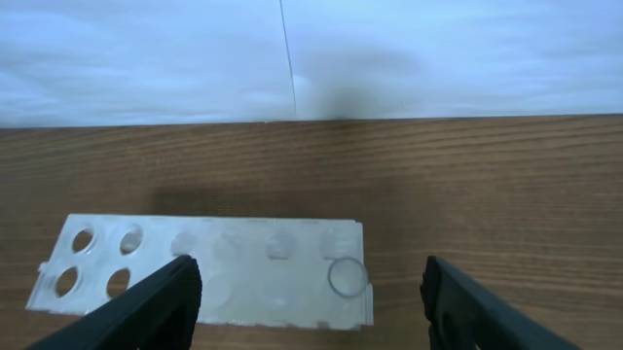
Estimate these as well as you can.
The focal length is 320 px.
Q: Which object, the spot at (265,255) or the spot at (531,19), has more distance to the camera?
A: the spot at (531,19)
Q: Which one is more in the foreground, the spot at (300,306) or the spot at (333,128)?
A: the spot at (300,306)
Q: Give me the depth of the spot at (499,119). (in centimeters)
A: 32.1 cm
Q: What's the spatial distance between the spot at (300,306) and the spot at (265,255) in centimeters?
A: 3.3 cm
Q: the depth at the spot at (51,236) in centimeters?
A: 28.7 cm
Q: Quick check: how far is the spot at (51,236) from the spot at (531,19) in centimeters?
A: 43.5 cm
